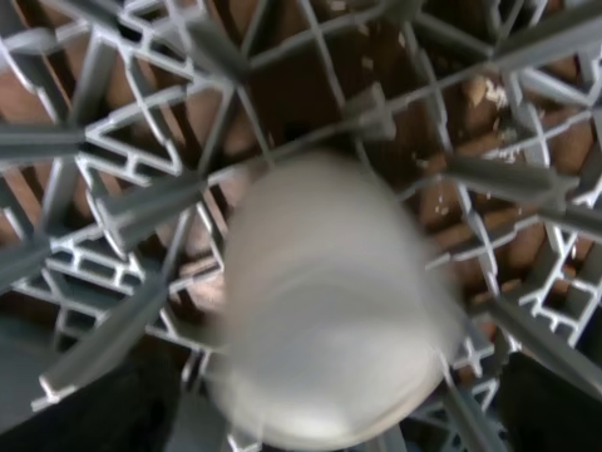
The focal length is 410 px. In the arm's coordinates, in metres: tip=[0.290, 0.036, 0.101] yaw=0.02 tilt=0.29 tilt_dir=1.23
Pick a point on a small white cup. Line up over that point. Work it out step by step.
Small white cup: at (330, 301)
Going straight down, the gripper lands at: (330, 353)
Gap right in the picture: about 0.000 m
Gap up in the picture: about 0.013 m
Picture right, in the arm's axes = (cos(yaw), sin(yaw)) = (cos(0.02), sin(0.02)) = (1.000, 0.020)
Picture up, in the arm's axes = (-sin(yaw), cos(yaw)) = (-0.020, 1.000)
Move = gap right * picture right + gap up * picture up = 0.000 * (1.000, 0.020) + 0.013 * (-0.020, 1.000) = (0.000, 0.013) m
Target = tip + move = (0.290, 0.036) + (0.000, 0.013) = (0.290, 0.049) m
Length of the move = sqrt(0.000^2 + 0.013^2) = 0.013 m
Lined up before the move (within 0.02 m)? 0.013 < 0.02, so yes
